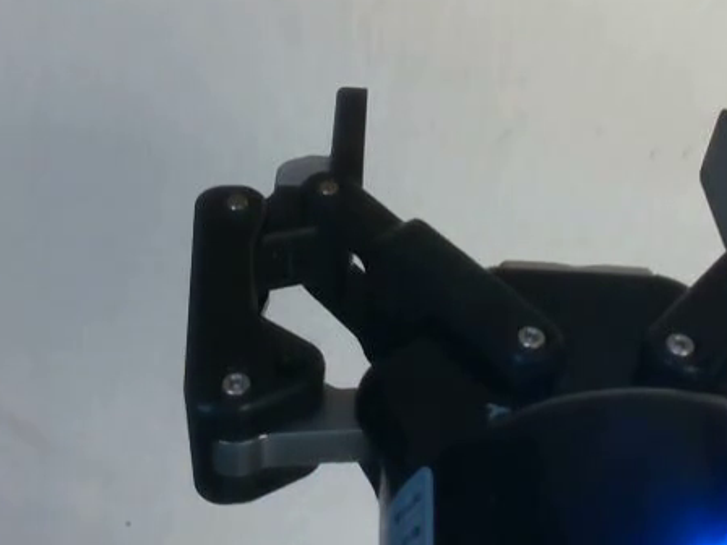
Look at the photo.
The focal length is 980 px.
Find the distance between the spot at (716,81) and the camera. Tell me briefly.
That's 0.499 m.
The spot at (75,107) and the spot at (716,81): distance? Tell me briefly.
Approximately 0.333 m.
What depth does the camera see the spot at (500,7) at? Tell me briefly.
The spot at (500,7) sits about 0.484 m away.
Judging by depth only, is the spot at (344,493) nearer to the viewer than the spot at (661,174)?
no
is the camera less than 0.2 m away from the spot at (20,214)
no
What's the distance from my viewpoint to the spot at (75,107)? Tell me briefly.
That's 0.528 m.
